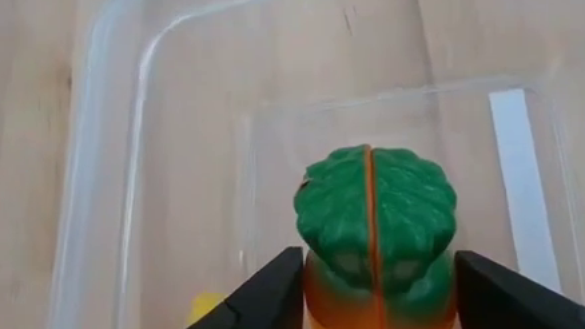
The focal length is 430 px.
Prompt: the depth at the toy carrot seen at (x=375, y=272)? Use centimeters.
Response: ~8cm

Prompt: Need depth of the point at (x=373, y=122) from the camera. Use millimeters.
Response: ~176mm

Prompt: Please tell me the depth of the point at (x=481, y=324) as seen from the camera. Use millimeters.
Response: ~86mm

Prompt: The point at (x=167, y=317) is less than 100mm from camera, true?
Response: no

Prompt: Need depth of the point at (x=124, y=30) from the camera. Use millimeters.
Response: ~244mm

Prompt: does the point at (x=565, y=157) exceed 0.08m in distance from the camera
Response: yes

